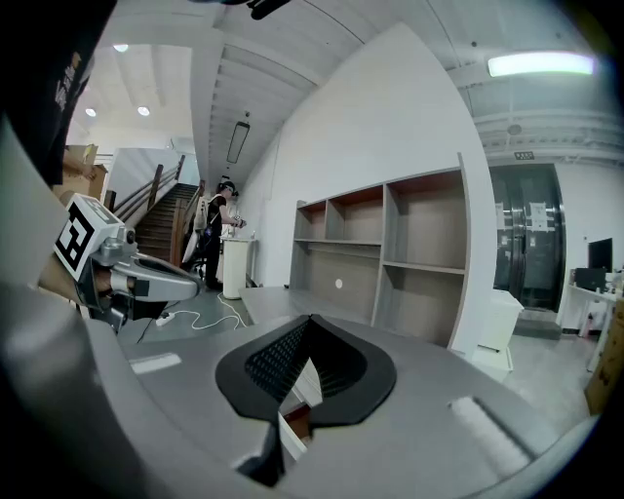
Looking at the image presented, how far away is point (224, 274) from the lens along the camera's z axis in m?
1.62

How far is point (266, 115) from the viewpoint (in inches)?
67.55

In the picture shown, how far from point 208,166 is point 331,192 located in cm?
383.1

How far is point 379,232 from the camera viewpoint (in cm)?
61.2

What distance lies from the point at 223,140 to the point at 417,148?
3.16 m

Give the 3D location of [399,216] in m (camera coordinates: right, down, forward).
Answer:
(0.341, -0.113, 0.530)

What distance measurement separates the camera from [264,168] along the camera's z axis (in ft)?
7.49

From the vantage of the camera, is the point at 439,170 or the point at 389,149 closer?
the point at 439,170

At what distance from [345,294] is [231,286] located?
4.776 ft

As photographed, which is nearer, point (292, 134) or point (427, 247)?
point (427, 247)

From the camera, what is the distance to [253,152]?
2.63m

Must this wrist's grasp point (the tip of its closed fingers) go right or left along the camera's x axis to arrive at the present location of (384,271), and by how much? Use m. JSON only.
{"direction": "right", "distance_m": 0.253}

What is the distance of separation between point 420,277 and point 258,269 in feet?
6.11

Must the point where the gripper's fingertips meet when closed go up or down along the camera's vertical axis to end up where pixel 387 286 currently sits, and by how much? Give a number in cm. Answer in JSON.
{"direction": "down", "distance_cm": 9.6}

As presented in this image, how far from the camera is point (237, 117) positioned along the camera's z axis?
1.69 m

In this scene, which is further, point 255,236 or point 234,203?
point 234,203

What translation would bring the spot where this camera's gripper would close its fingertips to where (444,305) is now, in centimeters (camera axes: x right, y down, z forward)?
(44.4, 14.8, 26.9)

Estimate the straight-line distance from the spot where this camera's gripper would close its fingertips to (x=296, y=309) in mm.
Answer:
615

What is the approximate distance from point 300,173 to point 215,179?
3.87 m

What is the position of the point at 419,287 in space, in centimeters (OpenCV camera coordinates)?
(38.4, 15.0, 45.3)

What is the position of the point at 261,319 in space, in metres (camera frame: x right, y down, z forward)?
(-0.203, 0.293, 0.532)

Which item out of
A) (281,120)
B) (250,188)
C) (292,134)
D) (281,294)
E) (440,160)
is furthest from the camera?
(250,188)

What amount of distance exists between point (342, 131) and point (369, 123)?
8.76 inches

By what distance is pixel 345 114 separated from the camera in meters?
0.82

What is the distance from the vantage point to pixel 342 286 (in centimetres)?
76.0

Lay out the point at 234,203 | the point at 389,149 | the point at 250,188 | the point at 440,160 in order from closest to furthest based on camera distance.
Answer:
the point at 440,160 → the point at 389,149 → the point at 250,188 → the point at 234,203

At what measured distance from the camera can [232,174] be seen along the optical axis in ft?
11.59
